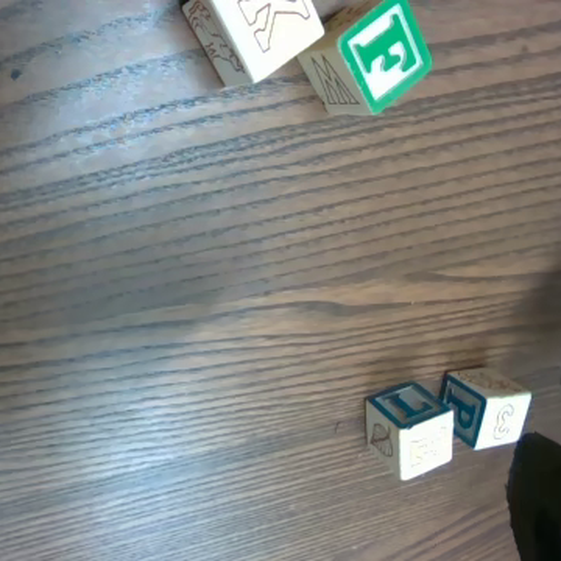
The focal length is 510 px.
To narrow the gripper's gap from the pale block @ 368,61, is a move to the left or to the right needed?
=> Right.
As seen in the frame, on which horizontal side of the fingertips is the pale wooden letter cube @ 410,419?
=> Right.
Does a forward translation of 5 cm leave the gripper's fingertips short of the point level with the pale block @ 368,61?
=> Yes.
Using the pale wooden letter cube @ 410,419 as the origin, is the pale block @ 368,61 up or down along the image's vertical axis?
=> Up.
